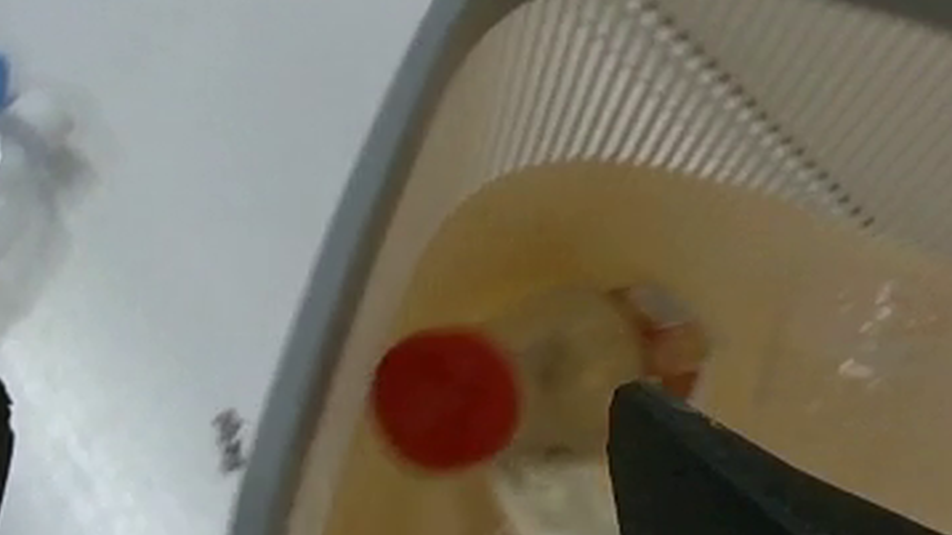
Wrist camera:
Does aligning the hand with the beige bin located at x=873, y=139 involve moving right?
Answer: yes
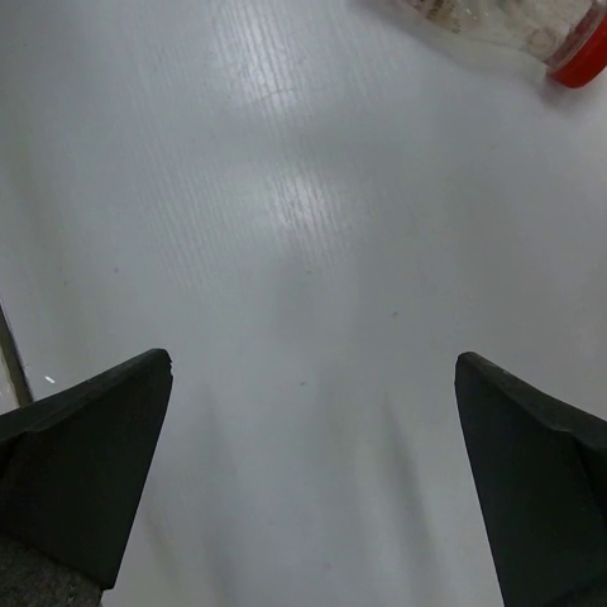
Does aligning the hand with the bottle involve moving right?
Answer: yes
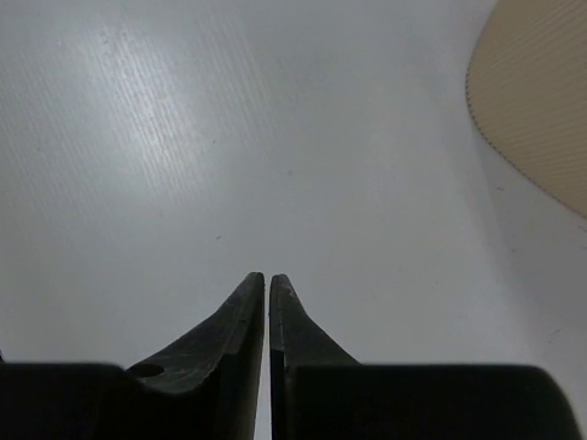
Does aligning the hand with the beige bin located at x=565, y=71 involve moving right?
Answer: yes
